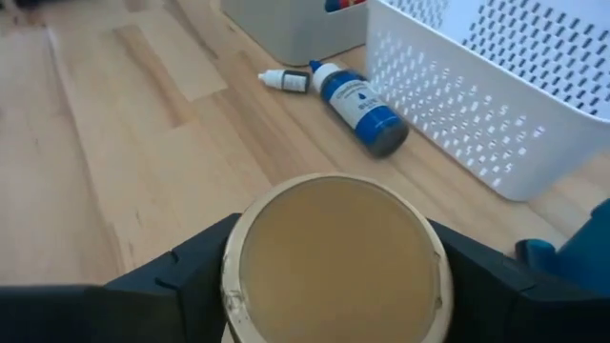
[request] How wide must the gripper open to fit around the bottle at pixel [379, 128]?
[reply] Approximately 30 millimeters
